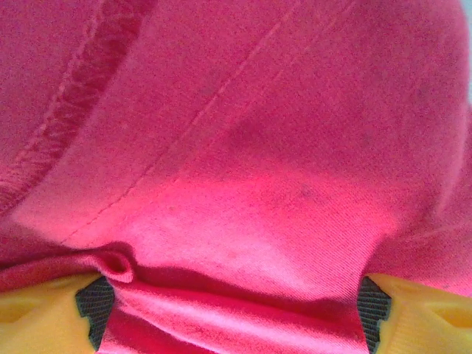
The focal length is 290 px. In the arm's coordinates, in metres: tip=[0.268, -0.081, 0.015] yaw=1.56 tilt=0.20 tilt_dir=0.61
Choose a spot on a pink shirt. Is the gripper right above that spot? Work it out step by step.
Pink shirt: at (280, 147)
Where the gripper would land: (233, 285)
Offset right in the picture ≈ 0.013 m
Offset up in the picture ≈ 0.046 m
Picture right, in the arm's axes = (cos(yaw), sin(yaw)) = (cos(1.56), sin(1.56)) = (0.011, 1.000)
Picture up, in the arm's axes = (-sin(yaw), cos(yaw)) = (-1.000, 0.011)
Move = offset right × picture right + offset up × picture up = 0.013 × (0.011, 1.000) + 0.046 × (-1.000, 0.011) = (-0.046, 0.014) m
Target = tip + move = (0.268, -0.081) + (-0.046, 0.014) = (0.222, -0.067) m
Distance to move = √((-0.046)² + 0.014²) = 0.048 m
Lined up (within 0.02 m)? 0.048 ≥ 0.02, so no
